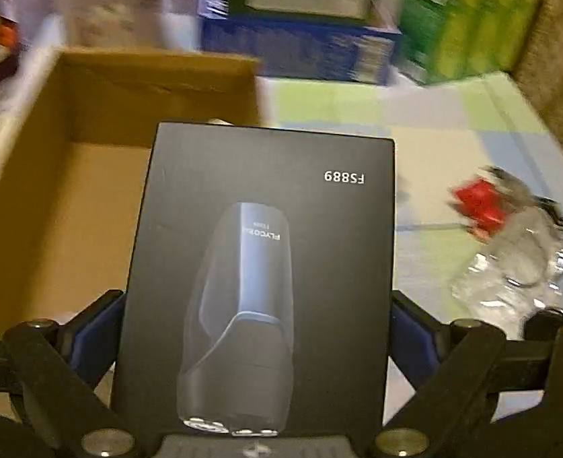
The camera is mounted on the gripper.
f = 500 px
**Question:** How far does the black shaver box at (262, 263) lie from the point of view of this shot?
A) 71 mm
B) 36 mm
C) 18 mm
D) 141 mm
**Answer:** D

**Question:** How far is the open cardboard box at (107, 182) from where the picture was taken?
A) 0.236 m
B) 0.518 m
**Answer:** B

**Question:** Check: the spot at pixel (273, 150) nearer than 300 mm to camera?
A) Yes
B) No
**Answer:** A

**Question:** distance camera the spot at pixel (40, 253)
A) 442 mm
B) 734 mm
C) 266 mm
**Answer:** A

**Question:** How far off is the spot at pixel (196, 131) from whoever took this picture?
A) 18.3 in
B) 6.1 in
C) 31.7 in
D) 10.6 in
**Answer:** B

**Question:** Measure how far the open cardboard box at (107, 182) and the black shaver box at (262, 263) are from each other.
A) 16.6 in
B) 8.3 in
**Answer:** A

